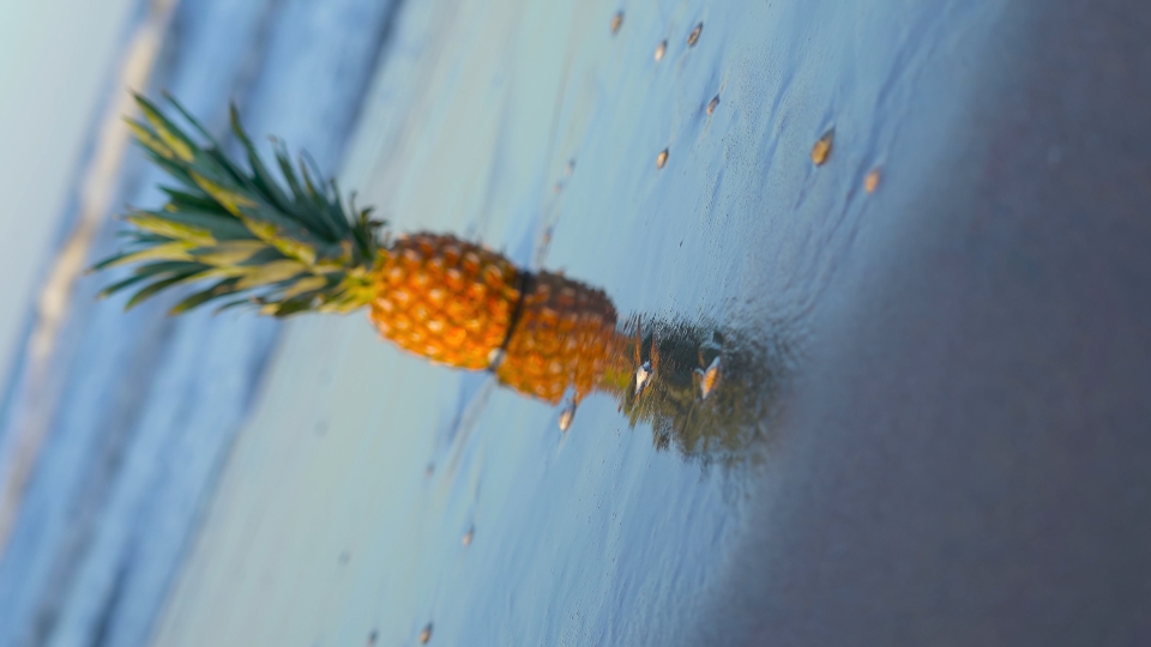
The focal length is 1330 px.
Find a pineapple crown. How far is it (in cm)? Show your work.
Position in the image: (245, 227)
Edges: (132, 210), (372, 272)
Span in the image = sqrt((372 - 132)^2 + (272 - 210)^2) = 248 px
Physical span ≈ 21.0 cm
Distance = focal length * physical span / span in the image = 1330 * 21.0 / 248 = 112.6 cm
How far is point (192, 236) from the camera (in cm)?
112.7
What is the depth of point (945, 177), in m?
0.587
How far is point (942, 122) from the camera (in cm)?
59.2
